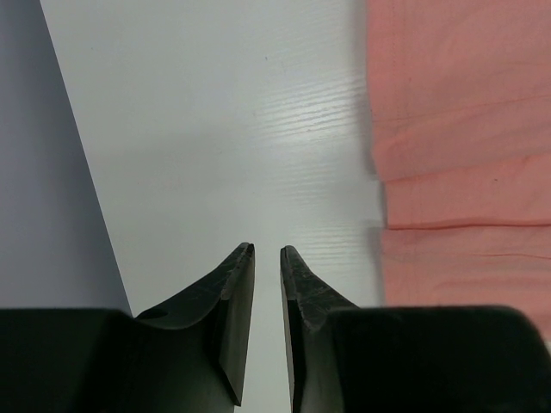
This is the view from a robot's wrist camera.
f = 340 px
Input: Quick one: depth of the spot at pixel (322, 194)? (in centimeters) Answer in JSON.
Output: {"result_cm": 26.6}
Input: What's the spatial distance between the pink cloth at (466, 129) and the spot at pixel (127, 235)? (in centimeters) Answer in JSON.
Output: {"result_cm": 30.2}
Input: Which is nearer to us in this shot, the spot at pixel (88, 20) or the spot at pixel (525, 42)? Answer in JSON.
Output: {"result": "spot at pixel (525, 42)"}
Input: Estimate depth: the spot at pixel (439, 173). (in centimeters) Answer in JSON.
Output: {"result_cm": 23.7}
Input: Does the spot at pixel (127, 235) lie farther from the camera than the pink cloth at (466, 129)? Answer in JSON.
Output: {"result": true}
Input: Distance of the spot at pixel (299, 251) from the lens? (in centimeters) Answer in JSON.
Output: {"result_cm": 28.4}
